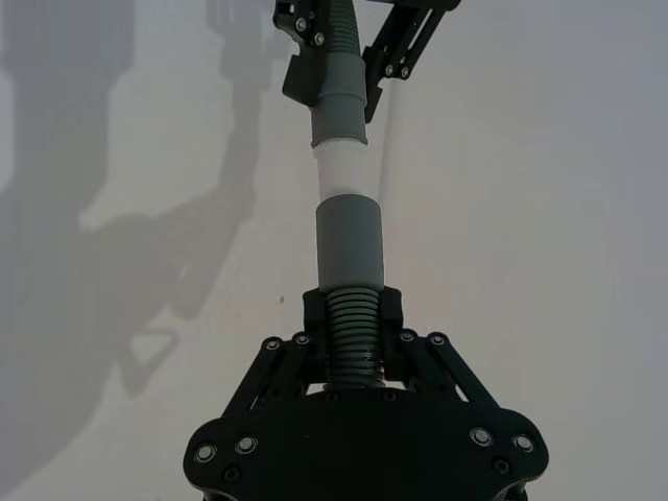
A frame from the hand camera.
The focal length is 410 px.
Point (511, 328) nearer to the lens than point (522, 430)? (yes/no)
no

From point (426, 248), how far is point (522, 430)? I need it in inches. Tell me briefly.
Somewhere around 11.8in.

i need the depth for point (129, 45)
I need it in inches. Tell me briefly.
9.8in.

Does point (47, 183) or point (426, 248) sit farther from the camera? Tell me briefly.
Point (426, 248) is farther.

